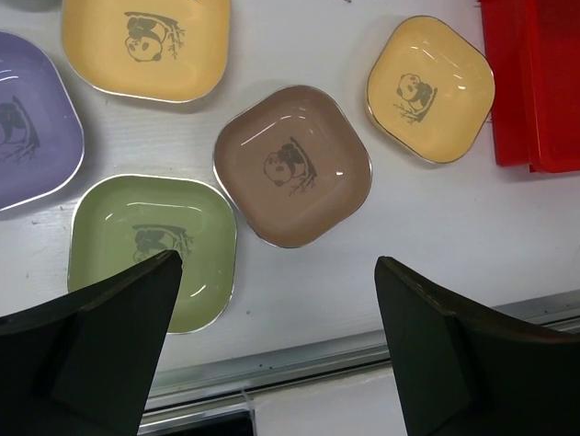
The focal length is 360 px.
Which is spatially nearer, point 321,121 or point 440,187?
point 321,121

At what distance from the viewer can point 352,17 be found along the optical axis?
1.334 ft

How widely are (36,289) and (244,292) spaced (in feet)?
0.64

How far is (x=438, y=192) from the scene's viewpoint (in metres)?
0.43

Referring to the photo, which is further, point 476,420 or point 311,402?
point 311,402

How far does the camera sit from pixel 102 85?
1.089 feet

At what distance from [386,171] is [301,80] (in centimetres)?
13.9

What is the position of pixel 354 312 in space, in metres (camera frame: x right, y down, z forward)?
(0.072, 0.106, 0.404)

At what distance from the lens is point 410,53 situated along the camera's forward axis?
415mm

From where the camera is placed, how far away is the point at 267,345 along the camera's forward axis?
1.252 feet

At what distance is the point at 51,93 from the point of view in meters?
0.32

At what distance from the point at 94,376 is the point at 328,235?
0.32 meters

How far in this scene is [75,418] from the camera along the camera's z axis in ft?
0.27

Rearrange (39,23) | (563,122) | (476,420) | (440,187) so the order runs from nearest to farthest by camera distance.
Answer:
(476,420), (39,23), (440,187), (563,122)

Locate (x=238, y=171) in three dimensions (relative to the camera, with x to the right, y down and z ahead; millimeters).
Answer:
(-53, -48, 372)

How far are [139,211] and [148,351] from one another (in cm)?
25.6

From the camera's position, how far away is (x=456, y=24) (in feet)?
1.44

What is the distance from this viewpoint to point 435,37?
0.40 meters

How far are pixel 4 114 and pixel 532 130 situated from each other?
20.43 inches

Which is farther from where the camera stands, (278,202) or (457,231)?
(457,231)

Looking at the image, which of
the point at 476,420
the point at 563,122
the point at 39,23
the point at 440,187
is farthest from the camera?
the point at 563,122

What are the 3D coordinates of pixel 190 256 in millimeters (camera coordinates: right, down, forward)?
(-100, 38, 362)

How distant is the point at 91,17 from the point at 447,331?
1.311 ft
